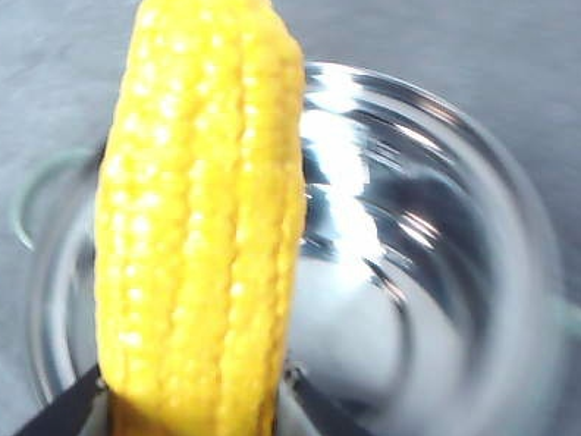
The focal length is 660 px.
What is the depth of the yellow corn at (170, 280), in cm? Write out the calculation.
Actual size ≈ 3.3 cm
Endpoints: (96, 278), (291, 285)
Apparent size = √((291 − 96)² + (285 − 278)²) = 195 px
Distance from the camera = focal length × actual size / apparent size = 660 × 3.3 / 195 = 11.2 cm
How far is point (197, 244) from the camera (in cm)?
10.7
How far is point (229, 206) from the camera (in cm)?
10.7
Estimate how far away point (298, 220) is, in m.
0.113
